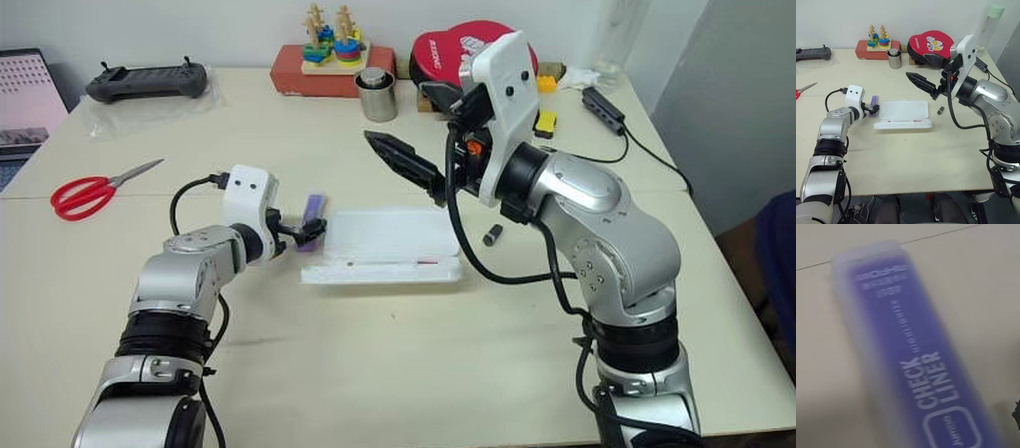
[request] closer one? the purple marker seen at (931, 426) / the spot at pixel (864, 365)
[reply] the purple marker seen at (931, 426)
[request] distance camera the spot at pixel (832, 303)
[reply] 15.3 cm
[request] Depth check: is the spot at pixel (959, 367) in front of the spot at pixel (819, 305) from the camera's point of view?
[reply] yes
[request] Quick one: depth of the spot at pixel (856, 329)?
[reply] 13.7 cm
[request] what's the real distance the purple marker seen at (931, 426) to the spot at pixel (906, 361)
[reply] 2.1 cm
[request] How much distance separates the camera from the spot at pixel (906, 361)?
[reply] 12.2 cm
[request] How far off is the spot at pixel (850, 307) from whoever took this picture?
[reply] 13.8 cm
